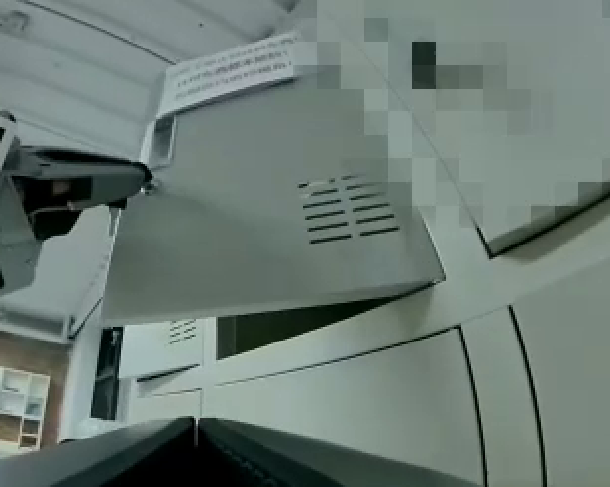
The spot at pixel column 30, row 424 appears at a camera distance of 97.8 in.
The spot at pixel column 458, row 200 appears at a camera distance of 8.2 in.
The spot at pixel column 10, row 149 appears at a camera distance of 4.8 in.
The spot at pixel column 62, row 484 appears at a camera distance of 1.4 in.
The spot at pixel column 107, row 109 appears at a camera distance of 54.2 in.
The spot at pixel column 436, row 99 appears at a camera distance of 9.1 in.
